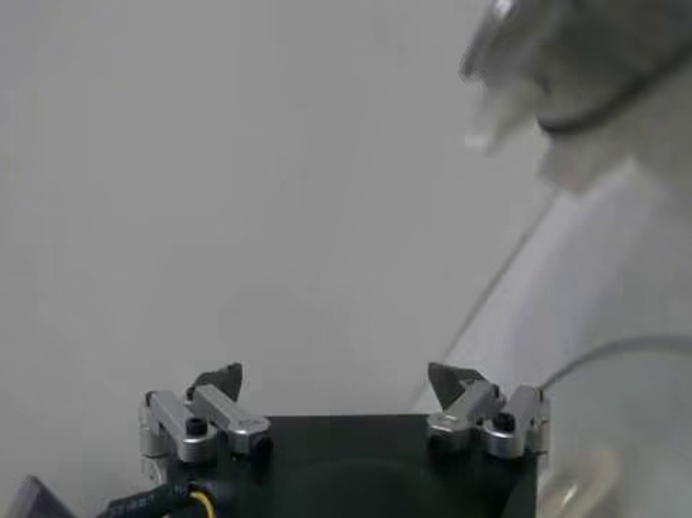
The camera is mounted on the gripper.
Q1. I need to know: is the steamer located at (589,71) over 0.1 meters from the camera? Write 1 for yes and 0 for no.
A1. 1

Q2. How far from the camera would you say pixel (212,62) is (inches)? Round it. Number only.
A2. 24

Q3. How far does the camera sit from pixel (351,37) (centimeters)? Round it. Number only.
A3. 61

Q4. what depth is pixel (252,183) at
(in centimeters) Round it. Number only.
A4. 65

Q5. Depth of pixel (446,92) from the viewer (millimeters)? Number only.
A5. 627

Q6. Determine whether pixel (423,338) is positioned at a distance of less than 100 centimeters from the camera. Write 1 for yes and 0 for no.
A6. 1

